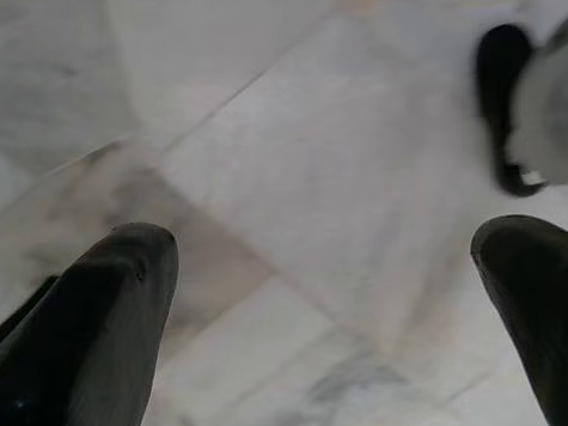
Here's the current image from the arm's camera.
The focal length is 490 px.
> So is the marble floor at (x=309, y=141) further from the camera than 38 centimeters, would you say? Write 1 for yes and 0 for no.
1
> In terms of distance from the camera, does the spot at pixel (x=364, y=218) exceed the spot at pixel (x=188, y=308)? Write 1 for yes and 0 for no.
0
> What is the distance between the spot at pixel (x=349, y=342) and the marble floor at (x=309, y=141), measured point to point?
Between the spot at pixel (x=349, y=342) and the marble floor at (x=309, y=141), the distance is 28.6 centimeters.
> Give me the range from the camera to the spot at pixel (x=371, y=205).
The estimated depth of the spot at pixel (x=371, y=205) from the camera is 62.6 centimeters.
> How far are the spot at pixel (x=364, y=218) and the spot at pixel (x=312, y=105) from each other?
The spot at pixel (x=312, y=105) lies at a distance from the spot at pixel (x=364, y=218) of about 15.9 centimeters.
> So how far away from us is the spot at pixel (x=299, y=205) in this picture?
Relative to the camera, the spot at pixel (x=299, y=205) sits at a depth of 64.9 centimeters.
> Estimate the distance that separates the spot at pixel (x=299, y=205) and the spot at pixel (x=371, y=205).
Measured in 3D, the distance from the spot at pixel (x=299, y=205) to the spot at pixel (x=371, y=205) is 9.5 centimeters.
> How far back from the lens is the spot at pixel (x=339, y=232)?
The scene depth at the spot at pixel (x=339, y=232) is 64.5 centimeters.
